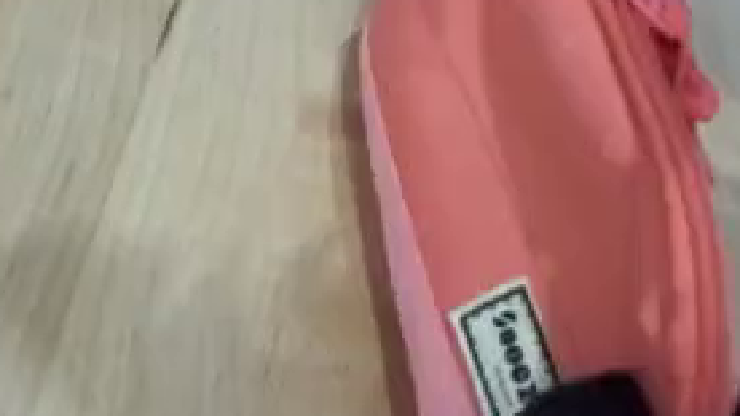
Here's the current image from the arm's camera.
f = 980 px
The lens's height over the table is 21.6 centimeters.
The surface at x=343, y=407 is 0.0 centimeters above the table.
